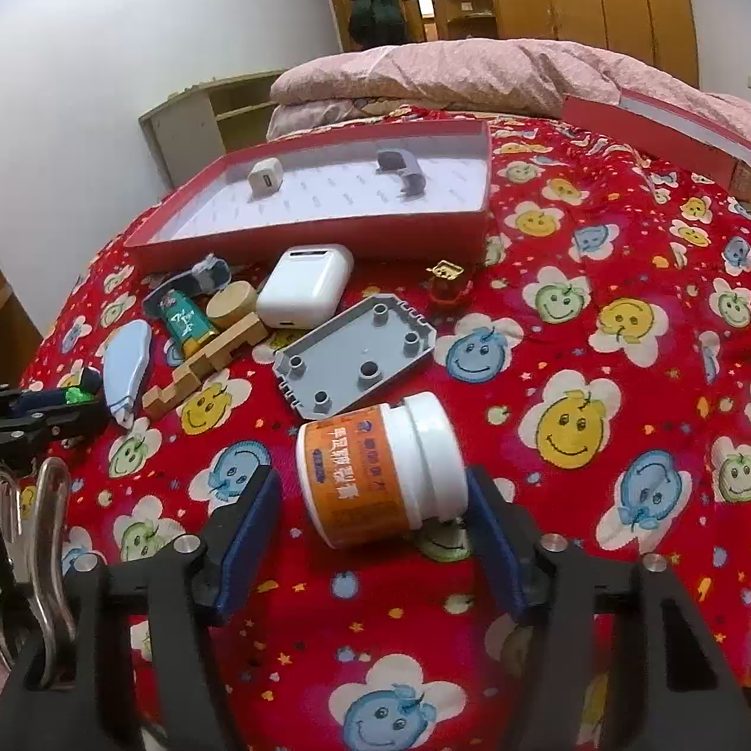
**Ignoring how they appear in the image, which is smaller: the grey plastic plate @ (379, 338) or the orange label?**
The orange label.

**is the grey plastic plate @ (379, 338) closer to the camera than the orange label or farther? one word please**
Farther.

**To get the grey plastic plate @ (379, 338) to the orange label, which way does it have to go in the frame: down or up?**
Down.

